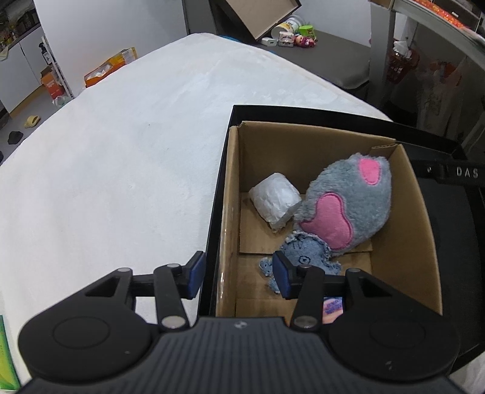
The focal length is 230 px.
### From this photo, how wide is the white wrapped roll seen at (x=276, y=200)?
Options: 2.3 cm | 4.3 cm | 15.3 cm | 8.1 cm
4.3 cm

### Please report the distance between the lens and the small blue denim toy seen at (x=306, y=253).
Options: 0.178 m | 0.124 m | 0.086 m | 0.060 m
0.178 m

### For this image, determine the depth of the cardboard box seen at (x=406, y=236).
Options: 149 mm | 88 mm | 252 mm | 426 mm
149 mm

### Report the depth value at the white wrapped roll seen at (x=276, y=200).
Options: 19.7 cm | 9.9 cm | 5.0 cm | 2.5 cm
19.7 cm

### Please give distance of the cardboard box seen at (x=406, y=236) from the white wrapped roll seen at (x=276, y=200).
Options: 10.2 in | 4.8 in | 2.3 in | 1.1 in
4.8 in

